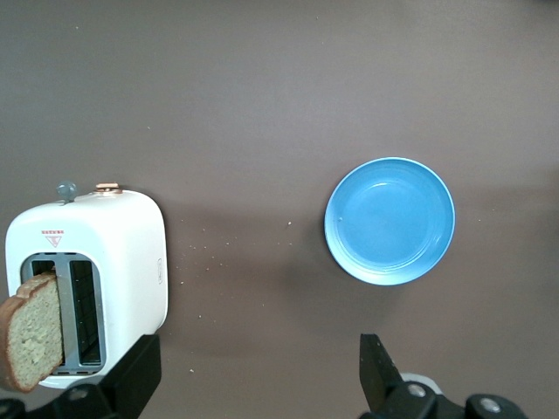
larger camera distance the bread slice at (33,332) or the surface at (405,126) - The surface at (405,126).
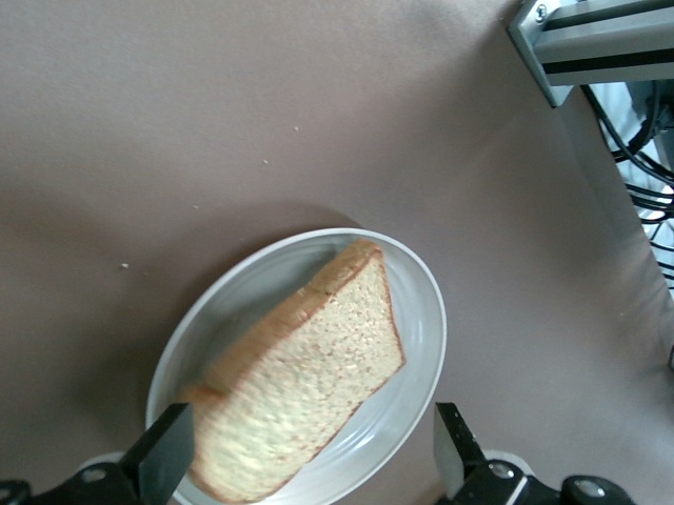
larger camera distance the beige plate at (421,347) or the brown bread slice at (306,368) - The beige plate.
